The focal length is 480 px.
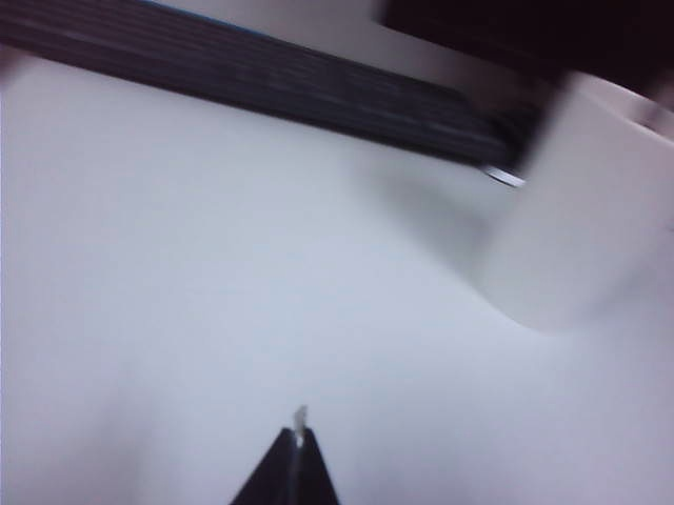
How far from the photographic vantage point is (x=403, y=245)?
0.30 meters

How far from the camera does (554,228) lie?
0.25 meters

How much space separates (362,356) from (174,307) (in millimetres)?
87

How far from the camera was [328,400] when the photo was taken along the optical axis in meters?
0.20

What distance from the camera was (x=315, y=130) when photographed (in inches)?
15.30

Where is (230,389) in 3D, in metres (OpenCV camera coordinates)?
(-0.045, 0.053, 0.187)

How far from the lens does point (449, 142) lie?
40.7cm

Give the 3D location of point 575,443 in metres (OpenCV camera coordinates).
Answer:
(0.107, 0.089, 0.225)

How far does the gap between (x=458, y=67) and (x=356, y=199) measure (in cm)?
30.3

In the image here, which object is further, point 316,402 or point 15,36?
point 15,36

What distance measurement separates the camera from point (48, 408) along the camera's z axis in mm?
159

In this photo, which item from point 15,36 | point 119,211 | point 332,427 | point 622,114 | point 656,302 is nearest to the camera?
point 332,427

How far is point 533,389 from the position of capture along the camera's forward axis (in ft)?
0.80

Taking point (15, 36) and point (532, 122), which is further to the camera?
point (532, 122)

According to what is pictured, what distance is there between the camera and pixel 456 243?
1.072 feet

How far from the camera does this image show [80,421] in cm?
16.0

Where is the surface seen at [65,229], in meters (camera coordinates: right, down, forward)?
(-0.129, -0.011, 0.221)

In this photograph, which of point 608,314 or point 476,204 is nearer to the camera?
point 608,314

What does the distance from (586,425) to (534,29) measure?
317 mm

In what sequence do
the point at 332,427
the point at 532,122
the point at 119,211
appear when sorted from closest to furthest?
1. the point at 332,427
2. the point at 119,211
3. the point at 532,122

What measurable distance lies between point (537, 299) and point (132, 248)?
0.21m

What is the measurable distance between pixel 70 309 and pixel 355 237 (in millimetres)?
158
